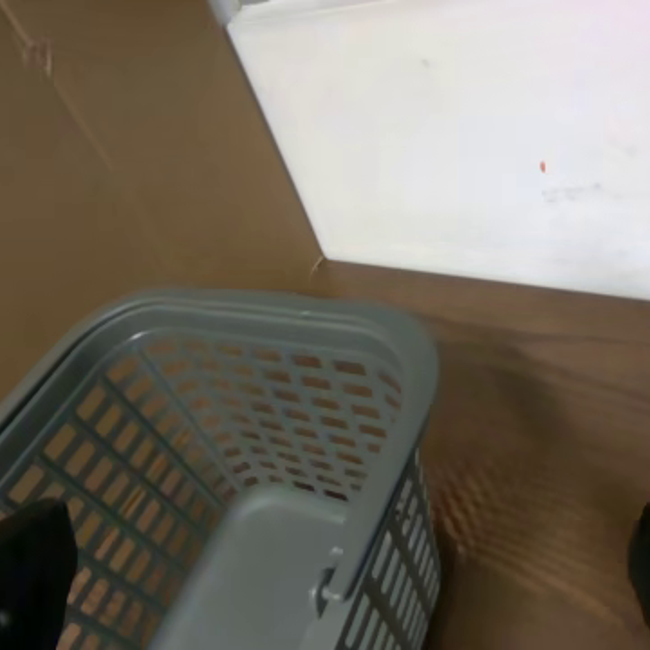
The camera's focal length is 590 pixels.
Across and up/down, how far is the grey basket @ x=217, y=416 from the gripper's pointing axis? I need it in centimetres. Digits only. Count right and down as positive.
-11.5, 22.9

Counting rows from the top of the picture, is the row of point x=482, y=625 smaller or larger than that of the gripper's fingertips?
larger

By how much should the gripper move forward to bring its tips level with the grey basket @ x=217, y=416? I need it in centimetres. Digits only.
36.1

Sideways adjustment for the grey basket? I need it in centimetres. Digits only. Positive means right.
-11.5

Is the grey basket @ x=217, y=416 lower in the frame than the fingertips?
no

